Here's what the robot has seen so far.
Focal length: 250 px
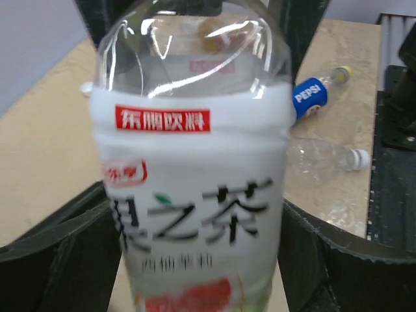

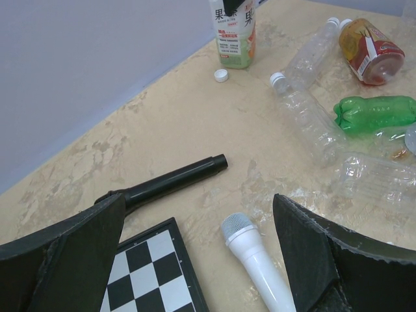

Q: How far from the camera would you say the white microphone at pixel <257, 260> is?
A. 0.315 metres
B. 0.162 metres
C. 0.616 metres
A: A
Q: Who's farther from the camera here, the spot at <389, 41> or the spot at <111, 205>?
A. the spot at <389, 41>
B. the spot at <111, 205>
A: A
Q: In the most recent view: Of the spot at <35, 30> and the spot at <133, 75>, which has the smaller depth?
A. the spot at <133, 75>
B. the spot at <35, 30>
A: B
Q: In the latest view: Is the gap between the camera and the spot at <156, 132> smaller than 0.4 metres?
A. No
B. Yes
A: A
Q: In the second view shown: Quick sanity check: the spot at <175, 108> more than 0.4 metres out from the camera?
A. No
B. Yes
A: B
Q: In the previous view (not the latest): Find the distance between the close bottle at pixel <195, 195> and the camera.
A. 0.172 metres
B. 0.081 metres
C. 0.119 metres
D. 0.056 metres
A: B
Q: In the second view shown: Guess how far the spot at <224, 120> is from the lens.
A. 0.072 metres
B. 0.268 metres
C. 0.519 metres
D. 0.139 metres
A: C
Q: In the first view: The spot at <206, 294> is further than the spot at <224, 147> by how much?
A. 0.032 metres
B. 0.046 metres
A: A
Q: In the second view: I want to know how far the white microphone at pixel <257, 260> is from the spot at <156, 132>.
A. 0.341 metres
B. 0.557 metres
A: A
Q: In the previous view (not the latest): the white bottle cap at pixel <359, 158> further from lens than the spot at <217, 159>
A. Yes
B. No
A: A
